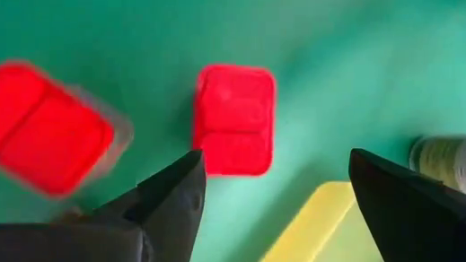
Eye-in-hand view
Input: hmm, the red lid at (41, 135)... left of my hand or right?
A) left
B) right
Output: A)
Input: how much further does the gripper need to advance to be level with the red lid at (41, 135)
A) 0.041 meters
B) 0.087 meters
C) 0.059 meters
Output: A)
